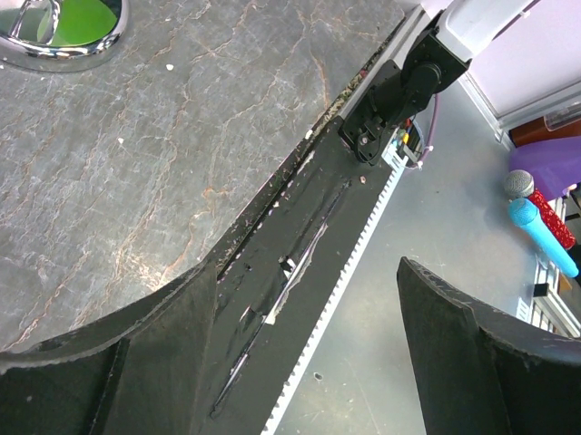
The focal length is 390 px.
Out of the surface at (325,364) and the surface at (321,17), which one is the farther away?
the surface at (321,17)
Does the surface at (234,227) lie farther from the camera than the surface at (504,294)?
no
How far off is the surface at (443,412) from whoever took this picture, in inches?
3.8 inches
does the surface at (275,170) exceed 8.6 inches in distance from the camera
yes
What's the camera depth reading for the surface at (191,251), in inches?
14.4 inches
